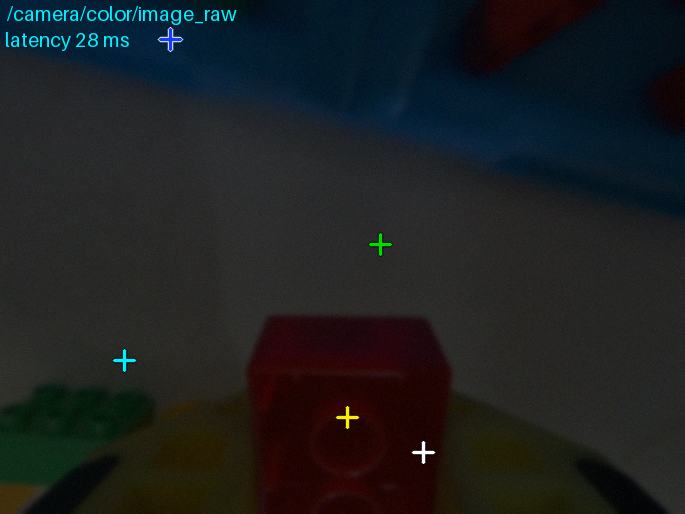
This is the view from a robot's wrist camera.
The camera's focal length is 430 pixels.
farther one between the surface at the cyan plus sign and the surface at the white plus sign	the surface at the cyan plus sign
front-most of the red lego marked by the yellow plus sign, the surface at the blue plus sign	the red lego marked by the yellow plus sign
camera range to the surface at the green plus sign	16.8 centimeters
